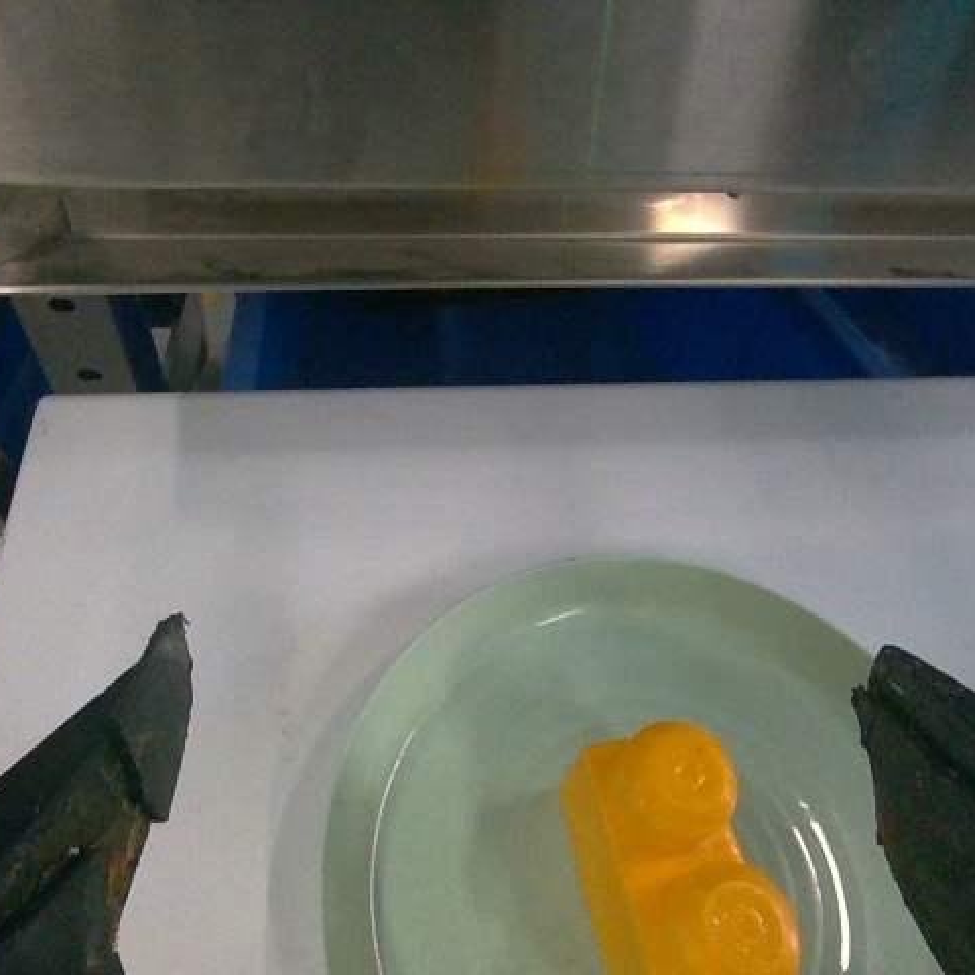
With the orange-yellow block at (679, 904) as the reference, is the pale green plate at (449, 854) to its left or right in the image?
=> left
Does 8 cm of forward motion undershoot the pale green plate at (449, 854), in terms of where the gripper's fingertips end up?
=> no
